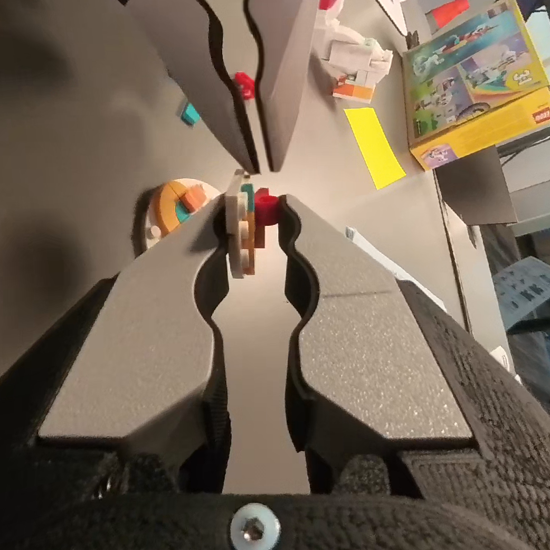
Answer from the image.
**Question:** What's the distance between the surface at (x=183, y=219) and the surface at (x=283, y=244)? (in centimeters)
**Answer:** Best guess: 6.8 cm.

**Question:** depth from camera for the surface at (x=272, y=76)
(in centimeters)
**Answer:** Estimated at 12.4 cm.

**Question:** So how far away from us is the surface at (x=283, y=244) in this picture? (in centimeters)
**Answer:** I'd say 12.6 cm.

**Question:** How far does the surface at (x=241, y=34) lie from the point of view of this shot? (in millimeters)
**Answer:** 263 mm or so.

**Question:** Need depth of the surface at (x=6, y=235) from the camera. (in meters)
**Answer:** Somewhere near 0.126 m.

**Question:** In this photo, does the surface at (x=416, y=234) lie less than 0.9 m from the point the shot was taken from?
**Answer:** yes

